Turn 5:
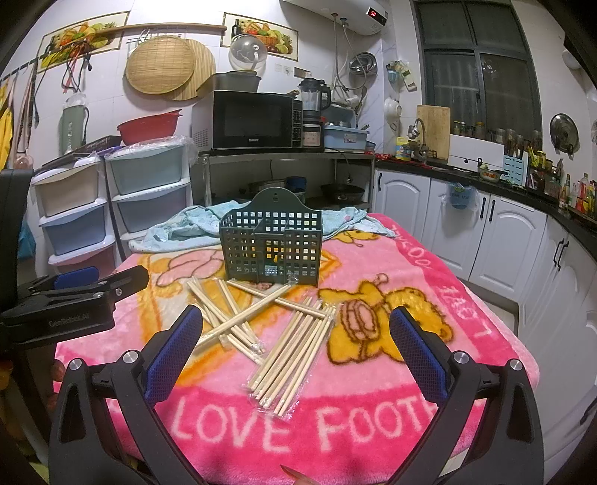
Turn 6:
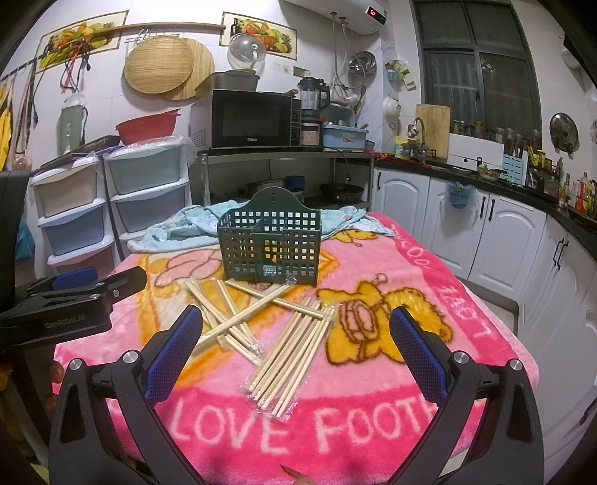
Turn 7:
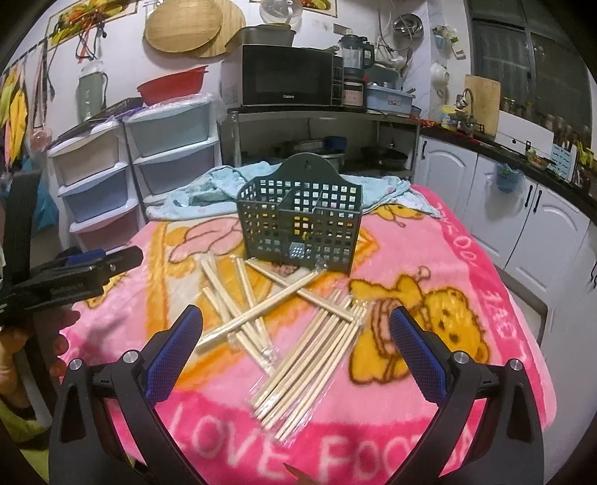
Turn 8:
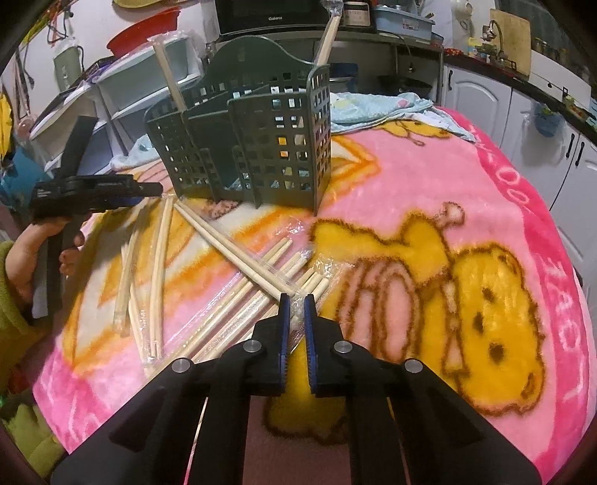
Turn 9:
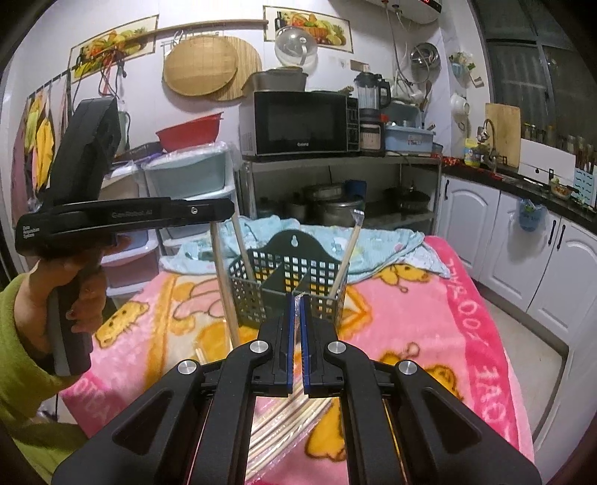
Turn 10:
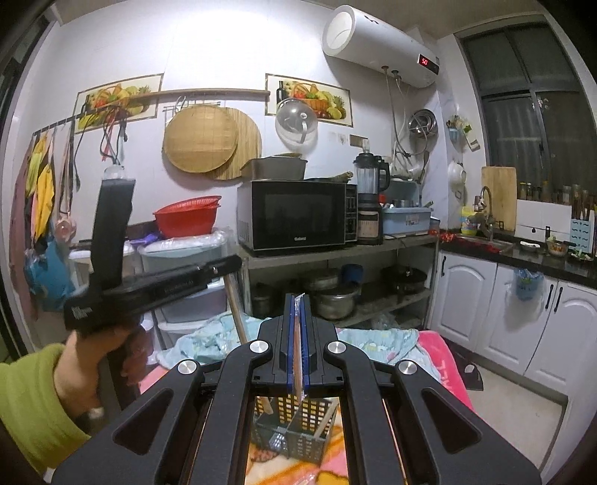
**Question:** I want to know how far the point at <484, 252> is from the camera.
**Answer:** 951 millimeters.

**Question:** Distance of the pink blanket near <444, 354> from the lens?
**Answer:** 496 millimeters.

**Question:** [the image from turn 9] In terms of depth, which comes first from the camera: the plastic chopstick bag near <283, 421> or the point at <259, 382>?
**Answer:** The point at <259, 382>.

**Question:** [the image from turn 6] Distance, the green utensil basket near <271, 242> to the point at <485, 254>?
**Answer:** 1360 millimeters.

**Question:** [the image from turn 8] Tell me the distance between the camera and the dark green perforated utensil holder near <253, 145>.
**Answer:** 168 millimeters.

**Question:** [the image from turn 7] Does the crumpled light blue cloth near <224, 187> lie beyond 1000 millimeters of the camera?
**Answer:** No.

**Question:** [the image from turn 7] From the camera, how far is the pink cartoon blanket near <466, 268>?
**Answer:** 325 millimeters.

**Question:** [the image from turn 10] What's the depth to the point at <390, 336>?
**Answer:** 631 millimeters.

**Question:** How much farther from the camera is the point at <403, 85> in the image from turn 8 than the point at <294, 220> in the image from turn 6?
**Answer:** 460 millimeters.

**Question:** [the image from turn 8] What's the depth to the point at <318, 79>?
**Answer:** 134 millimeters.

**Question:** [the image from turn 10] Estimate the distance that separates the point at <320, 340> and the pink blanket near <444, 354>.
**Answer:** 639 millimeters.

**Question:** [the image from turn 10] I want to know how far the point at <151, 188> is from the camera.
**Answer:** 944 millimeters.

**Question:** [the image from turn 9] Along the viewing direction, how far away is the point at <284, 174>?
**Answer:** 1223 millimeters.

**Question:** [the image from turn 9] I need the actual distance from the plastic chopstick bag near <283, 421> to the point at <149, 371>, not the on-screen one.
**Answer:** 230 millimeters.

